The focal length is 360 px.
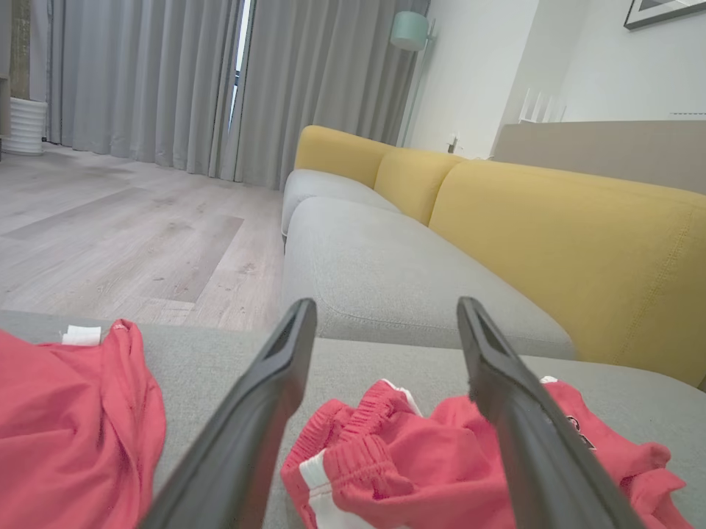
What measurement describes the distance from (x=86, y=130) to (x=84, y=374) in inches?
147.18

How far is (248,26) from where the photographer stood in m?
3.158

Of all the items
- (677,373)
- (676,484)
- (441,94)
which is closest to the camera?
(676,484)

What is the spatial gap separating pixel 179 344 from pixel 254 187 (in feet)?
10.696

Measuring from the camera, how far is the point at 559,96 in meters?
1.800

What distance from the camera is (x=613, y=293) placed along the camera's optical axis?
2.257ft

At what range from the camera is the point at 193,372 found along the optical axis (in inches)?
11.93

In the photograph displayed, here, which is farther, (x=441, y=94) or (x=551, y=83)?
(x=441, y=94)

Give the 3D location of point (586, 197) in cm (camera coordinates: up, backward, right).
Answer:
(16.5, -83.0, 56.8)

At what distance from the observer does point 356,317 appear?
579 millimetres

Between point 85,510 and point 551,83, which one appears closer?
point 85,510

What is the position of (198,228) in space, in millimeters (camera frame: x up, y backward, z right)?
(184, -1922, -787)

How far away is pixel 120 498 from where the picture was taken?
0.179 m

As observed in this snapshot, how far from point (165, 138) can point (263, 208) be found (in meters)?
1.368

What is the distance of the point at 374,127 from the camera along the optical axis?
3.571 m

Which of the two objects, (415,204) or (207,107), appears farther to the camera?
(207,107)

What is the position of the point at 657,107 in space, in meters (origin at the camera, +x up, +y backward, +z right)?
(0.601, -1.260, 1.152)

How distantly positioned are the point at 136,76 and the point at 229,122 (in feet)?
2.592

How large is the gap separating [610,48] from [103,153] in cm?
369.8

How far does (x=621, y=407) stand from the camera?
0.382 m

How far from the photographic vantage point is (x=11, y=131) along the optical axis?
227.5 cm

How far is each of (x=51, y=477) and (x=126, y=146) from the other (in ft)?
12.340

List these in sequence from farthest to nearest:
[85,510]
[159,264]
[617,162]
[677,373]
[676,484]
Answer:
[159,264] → [617,162] → [677,373] → [676,484] → [85,510]
